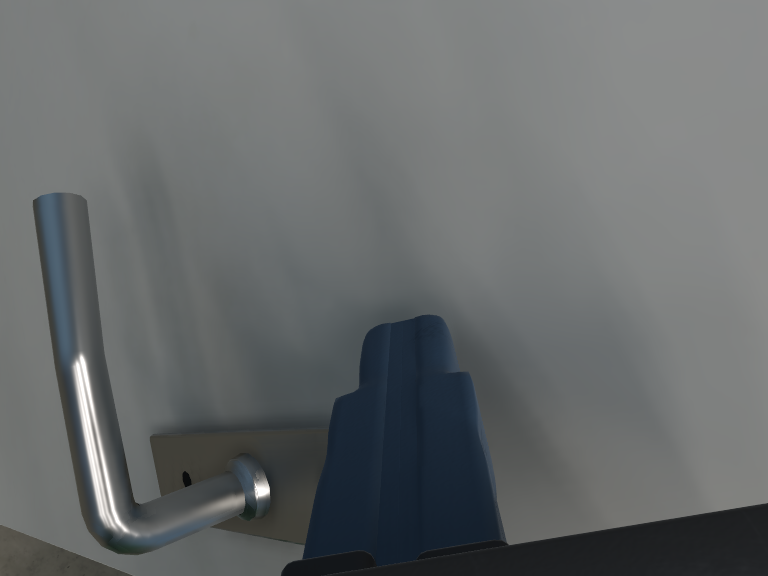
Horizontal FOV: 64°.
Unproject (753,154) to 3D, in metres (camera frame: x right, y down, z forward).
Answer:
(0.065, -0.024, 0.108)

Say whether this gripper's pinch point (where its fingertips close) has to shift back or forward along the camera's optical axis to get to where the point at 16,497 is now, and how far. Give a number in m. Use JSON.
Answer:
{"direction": "forward", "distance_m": 0.381}

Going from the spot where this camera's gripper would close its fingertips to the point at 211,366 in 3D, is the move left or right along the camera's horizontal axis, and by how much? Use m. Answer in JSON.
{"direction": "left", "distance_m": 0.080}

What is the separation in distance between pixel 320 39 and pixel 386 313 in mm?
85

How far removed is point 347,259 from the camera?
0.188 metres

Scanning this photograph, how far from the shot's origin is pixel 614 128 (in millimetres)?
125

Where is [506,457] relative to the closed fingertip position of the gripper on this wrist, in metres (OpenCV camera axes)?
(0.024, 0.026, 0.003)

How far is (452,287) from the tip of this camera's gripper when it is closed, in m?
0.022

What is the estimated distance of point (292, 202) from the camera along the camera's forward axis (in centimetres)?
20.4

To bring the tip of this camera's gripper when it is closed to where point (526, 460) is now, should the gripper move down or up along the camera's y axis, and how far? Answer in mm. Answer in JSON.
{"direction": "down", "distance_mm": 26}

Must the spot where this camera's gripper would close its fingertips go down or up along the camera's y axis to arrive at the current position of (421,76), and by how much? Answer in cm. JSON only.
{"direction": "up", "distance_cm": 7.1}

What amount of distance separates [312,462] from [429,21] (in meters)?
0.140

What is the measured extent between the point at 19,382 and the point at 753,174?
0.518 m

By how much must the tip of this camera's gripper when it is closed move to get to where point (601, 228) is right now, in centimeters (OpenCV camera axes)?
(3.9, -2.9, -2.2)

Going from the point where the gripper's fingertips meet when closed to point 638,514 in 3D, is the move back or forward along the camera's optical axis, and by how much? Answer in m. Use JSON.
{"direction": "back", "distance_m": 0.020}

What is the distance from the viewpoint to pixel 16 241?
437mm

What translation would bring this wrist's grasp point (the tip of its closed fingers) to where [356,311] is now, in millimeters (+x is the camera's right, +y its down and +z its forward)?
(-16, -9, 37)

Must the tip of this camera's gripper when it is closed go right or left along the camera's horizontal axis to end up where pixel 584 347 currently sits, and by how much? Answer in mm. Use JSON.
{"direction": "right", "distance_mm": 37}

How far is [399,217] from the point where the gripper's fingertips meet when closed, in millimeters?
41

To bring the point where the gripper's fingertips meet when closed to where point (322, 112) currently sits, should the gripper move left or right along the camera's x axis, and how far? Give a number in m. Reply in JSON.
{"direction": "left", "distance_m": 0.026}
